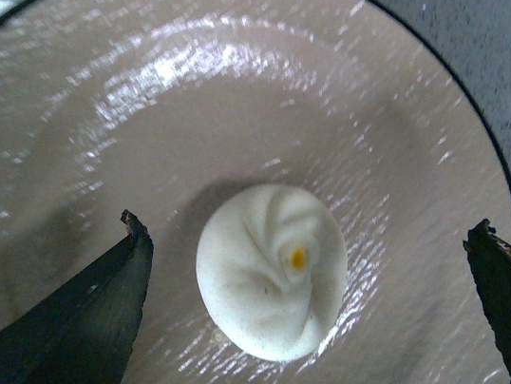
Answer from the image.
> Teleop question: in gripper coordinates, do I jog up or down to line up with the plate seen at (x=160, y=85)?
up
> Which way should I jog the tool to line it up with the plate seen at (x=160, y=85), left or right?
left
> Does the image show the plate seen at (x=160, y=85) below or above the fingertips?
above
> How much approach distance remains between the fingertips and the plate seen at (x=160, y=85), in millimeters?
about 68 millimeters
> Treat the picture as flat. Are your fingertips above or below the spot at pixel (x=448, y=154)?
below
